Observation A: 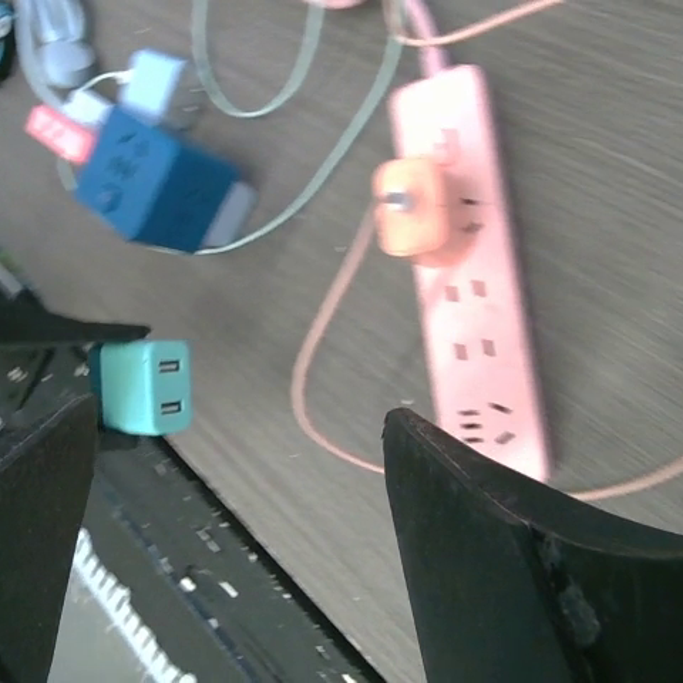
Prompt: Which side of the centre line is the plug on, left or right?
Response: Left

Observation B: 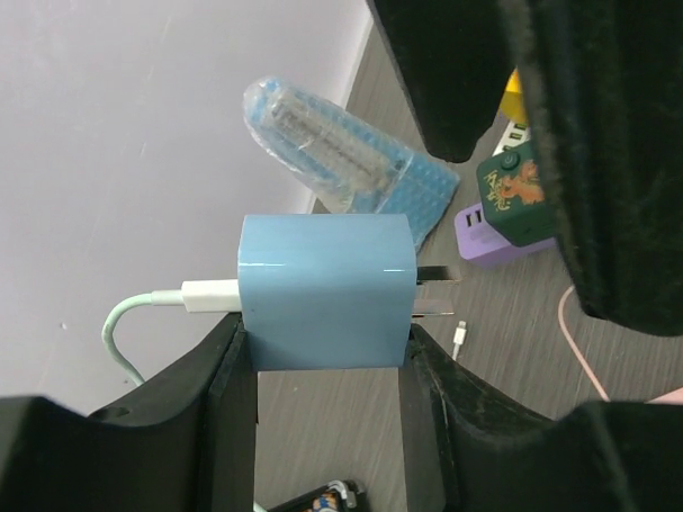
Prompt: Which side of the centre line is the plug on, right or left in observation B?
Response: Right

